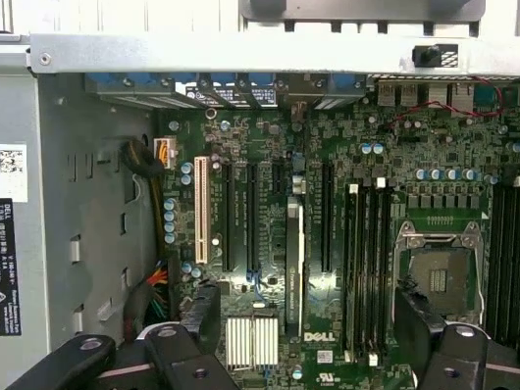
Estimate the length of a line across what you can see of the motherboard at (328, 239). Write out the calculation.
Physical span ≈ 29.4 cm
Endpoints: (165, 239), (517, 241)
Span in the image = √((517 − 165)² + (241 − 239)²) = 352 px
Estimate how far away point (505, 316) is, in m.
0.329
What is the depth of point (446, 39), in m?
0.165
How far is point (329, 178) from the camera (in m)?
0.313
